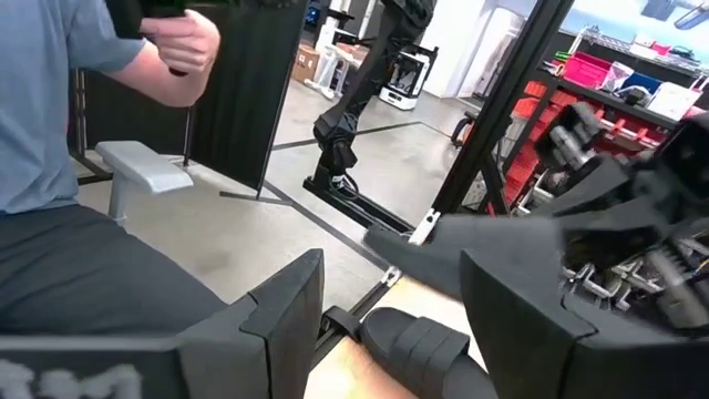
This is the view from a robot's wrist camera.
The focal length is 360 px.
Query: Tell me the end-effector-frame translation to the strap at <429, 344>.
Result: 0.074 m right, 0.246 m down, 0.241 m forward
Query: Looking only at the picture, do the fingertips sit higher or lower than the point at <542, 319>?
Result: higher
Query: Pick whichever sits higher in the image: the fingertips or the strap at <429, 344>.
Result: the fingertips
